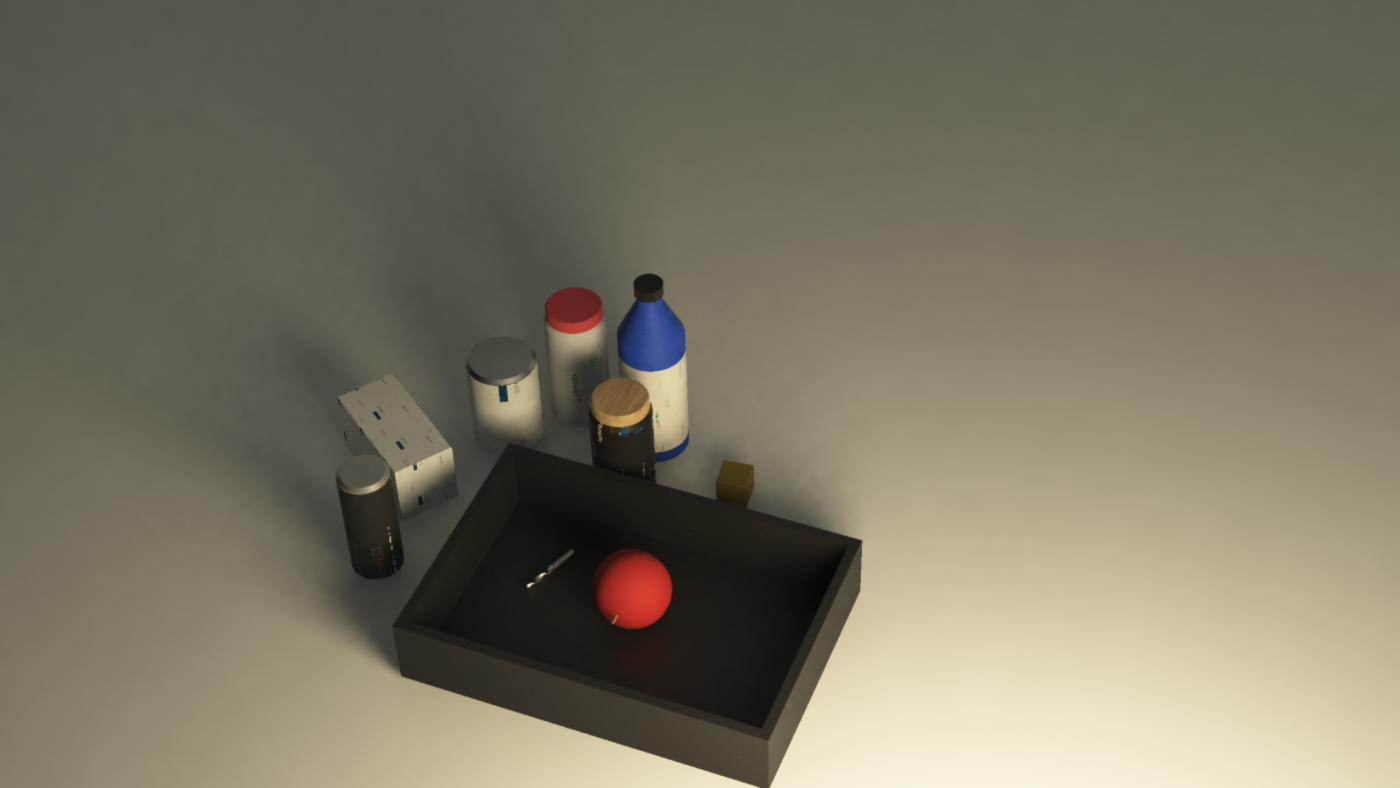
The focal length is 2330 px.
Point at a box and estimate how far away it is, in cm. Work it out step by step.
Pixel: (400, 444)
Edge pixels: (356, 389), (441, 503)
Apparent size = √((441 − 356)² + (503 − 389)²) = 142 px
Real size ≈ 15.1 cm
Distance from the camera = focal length × real size ÷ apparent size = 2330 × 15.1 ÷ 142 = 247.8 cm
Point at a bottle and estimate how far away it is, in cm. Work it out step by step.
Pixel: (657, 363)
Edge pixels: (619, 369), (686, 366)
Apparent size = √((686 − 619)² + (369 − 366)²) = 67 px
Real size ≈ 6.8 cm
Distance from the camera = focal length × real size ÷ apparent size = 2330 × 6.8 ÷ 67 = 236.5 cm
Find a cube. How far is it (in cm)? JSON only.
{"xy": [735, 483], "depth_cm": 238.9}
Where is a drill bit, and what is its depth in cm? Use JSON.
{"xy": [551, 568], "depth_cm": 234.4}
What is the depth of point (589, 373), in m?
2.440
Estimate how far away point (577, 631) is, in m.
2.290
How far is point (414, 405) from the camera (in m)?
2.425
